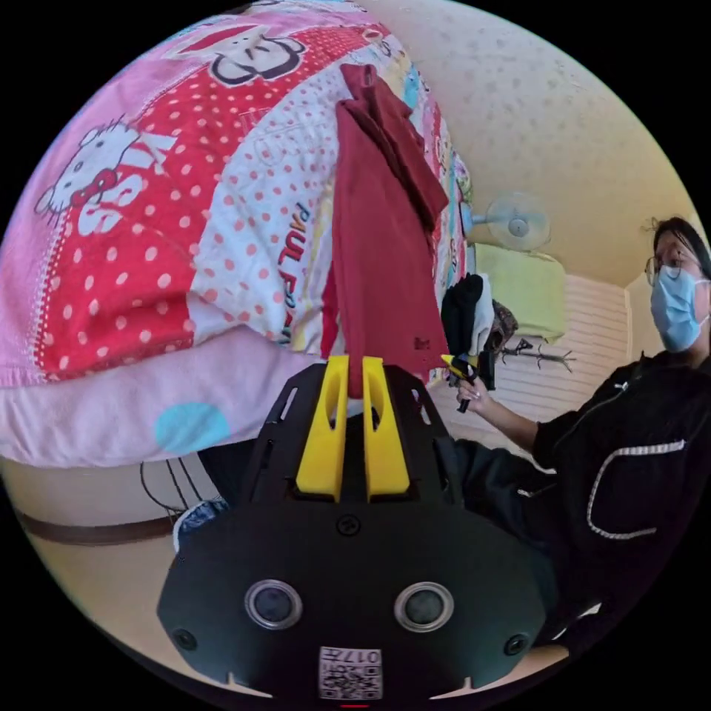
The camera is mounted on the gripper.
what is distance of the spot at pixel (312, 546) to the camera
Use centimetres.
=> 4.0 centimetres
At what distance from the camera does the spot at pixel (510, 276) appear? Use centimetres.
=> 200.2 centimetres
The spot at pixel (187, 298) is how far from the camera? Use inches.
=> 4.1 inches
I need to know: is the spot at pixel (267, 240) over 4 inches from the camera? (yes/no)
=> yes
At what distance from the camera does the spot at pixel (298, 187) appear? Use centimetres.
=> 17.2 centimetres
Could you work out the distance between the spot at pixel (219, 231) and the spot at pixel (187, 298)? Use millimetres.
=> 59 millimetres
